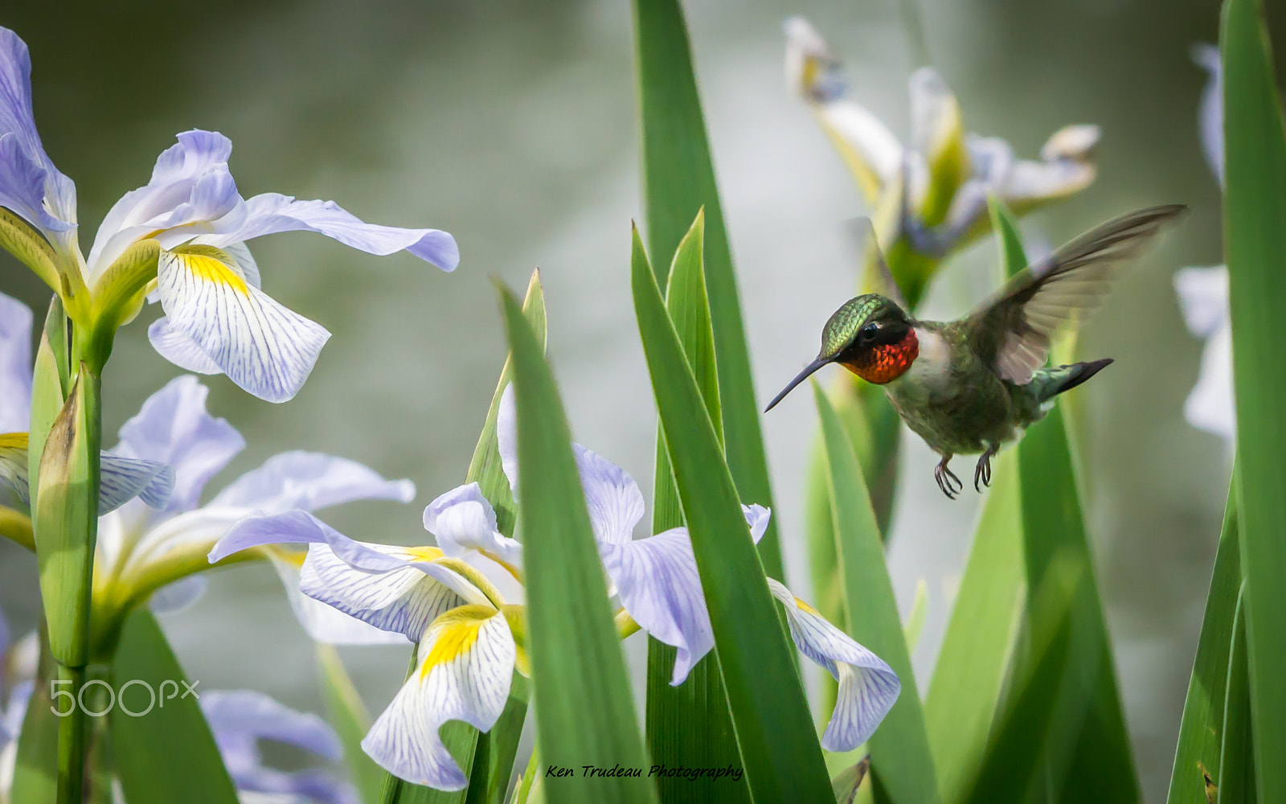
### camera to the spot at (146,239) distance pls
18.7 centimetres

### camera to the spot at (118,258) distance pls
18.7 centimetres

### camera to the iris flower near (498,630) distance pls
16.8 centimetres

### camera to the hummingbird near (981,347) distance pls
22.3 centimetres

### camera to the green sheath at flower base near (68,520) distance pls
16.8 centimetres

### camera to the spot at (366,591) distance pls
18.1 centimetres

